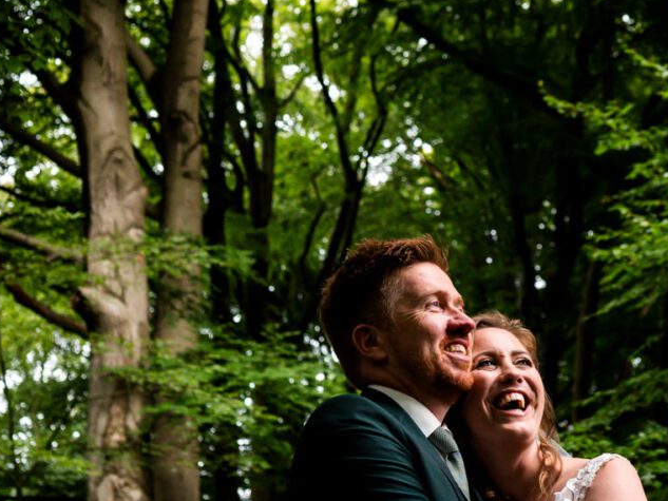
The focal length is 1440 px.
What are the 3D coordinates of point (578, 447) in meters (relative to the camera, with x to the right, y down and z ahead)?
(1.74, 1.40, 10.14)

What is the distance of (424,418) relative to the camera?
2.91 meters

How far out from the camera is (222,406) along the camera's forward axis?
11.3m

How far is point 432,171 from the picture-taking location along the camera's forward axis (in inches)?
797

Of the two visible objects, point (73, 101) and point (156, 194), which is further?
point (156, 194)

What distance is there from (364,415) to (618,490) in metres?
0.59

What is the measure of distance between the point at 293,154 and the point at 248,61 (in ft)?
5.70

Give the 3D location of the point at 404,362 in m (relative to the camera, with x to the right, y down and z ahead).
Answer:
(0.15, 0.23, 2.96)

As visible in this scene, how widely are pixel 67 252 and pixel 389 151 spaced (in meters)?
8.68

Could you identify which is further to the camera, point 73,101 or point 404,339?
point 73,101

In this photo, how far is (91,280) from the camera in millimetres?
12091

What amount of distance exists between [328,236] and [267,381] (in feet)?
30.6

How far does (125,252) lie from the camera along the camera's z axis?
12.3 m

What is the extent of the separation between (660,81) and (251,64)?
9227 mm

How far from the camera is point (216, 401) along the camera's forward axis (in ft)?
37.3

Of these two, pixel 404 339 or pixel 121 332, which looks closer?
pixel 404 339

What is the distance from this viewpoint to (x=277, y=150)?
821 inches

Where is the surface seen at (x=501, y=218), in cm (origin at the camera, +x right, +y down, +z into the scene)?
(222, -42, 1893)

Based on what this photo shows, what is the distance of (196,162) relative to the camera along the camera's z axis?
14.3 metres

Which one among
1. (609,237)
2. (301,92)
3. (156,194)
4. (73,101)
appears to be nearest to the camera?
(609,237)

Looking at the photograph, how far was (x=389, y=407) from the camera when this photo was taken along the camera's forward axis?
2870 mm

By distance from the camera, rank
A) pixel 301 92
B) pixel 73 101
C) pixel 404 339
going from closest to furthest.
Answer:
pixel 404 339, pixel 73 101, pixel 301 92

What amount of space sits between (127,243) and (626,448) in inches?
180
